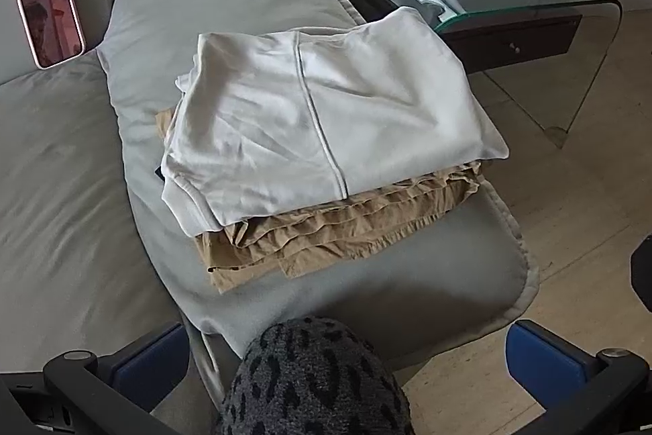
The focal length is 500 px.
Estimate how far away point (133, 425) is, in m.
0.07
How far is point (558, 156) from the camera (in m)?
1.14
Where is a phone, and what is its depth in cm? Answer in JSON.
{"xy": [49, 12], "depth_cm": 59.8}
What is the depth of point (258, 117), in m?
0.41
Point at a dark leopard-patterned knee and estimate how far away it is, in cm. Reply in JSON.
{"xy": [316, 394], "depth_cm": 29.7}
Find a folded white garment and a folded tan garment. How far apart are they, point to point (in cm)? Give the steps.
Folded white garment: pixel (324, 119), depth ≈ 41.1 cm
Folded tan garment: pixel (337, 234), depth ≈ 38.3 cm
Gap across the image ≈ 9.4 cm
Depth gap = 41.1 − 38.3 = 2.8 cm
Distance = √(gap across the image² + depth gap²) = √(9.4² + 2.8²) = 9.8 cm
